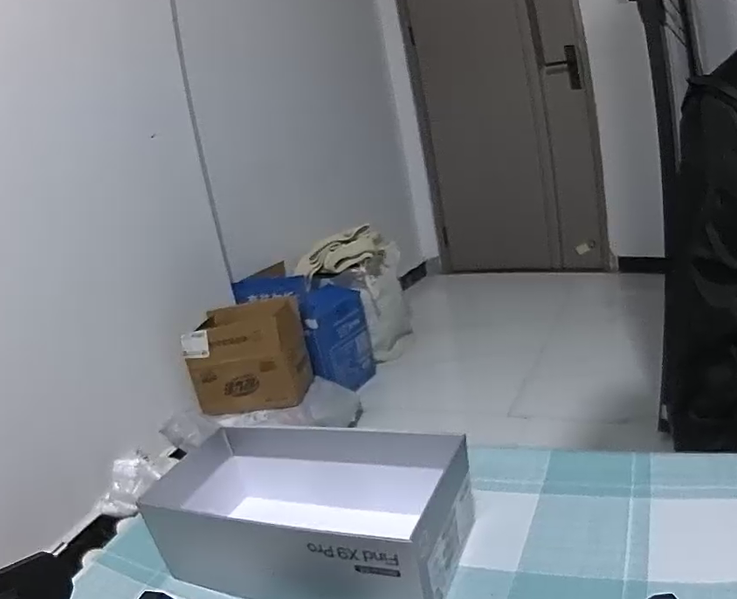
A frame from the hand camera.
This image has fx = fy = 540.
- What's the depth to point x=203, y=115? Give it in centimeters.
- 142.2 cm
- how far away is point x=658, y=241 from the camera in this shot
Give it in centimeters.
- 220.4 cm
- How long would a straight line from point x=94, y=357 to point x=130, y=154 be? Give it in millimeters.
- 491 mm
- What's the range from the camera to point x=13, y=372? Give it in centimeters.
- 90.6 cm
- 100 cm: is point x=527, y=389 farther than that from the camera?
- yes
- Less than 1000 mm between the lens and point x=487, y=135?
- no
